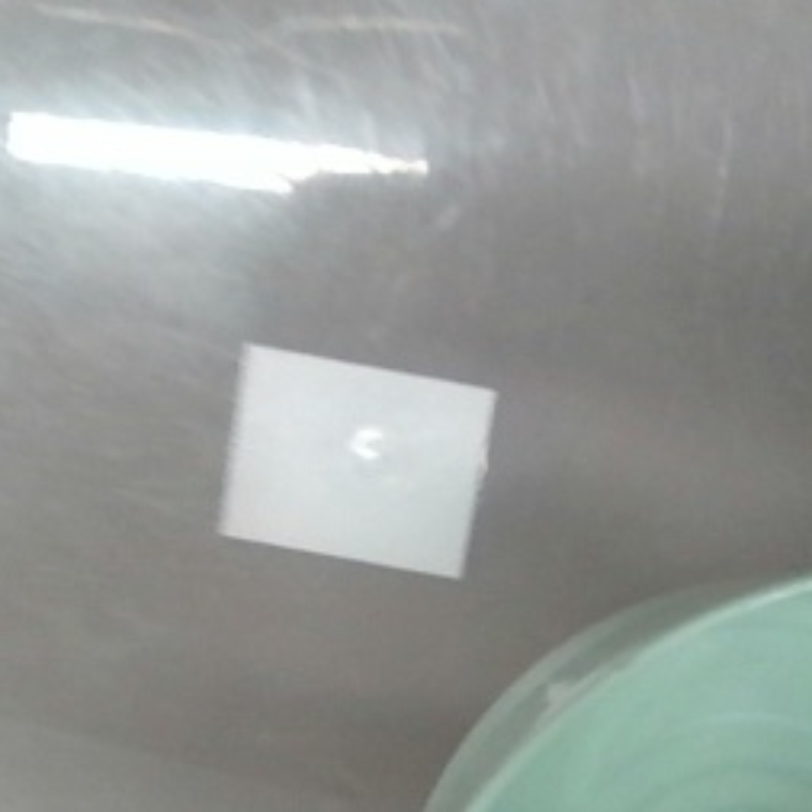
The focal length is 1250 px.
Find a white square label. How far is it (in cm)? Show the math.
Pixel: (354, 460)
Edges: (234, 439), (480, 485)
Apparent span = sqrt((480 - 234)^2 + (485 - 439)^2) = 250 px
Real span ≈ 4.6 cm
Distance = focal length * real span / apparent span = 1250 * 4.6 / 250 = 23.0 cm
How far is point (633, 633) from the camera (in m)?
0.15
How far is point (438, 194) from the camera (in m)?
0.22
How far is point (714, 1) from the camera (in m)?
0.21
